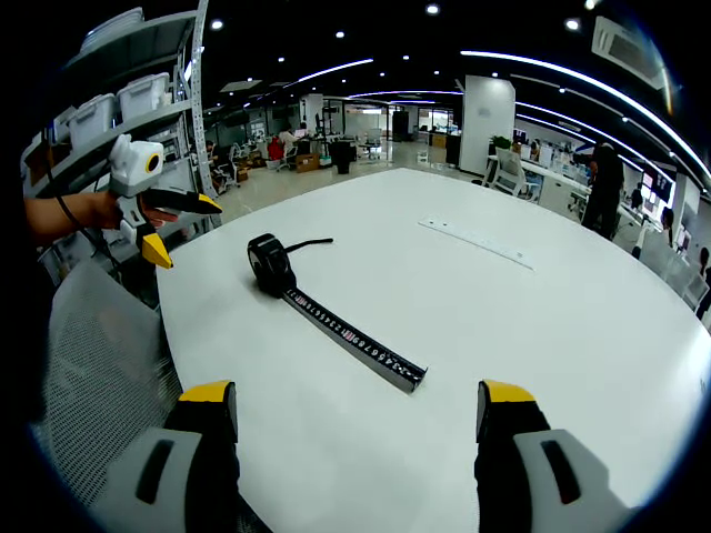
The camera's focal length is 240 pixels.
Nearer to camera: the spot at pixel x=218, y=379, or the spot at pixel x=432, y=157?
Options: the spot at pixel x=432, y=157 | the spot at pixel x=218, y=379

the spot at pixel x=218, y=379

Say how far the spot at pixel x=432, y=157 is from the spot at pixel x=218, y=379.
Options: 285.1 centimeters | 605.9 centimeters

605.9 centimeters

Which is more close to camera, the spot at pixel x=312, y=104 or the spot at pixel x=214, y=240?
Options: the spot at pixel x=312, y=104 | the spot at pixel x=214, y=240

the spot at pixel x=214, y=240

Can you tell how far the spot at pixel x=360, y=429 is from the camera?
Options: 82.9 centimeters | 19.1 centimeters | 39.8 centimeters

19.1 centimeters

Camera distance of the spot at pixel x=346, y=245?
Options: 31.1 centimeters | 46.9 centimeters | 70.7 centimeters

46.9 centimeters

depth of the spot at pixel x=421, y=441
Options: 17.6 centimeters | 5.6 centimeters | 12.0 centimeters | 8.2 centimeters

17.6 centimeters

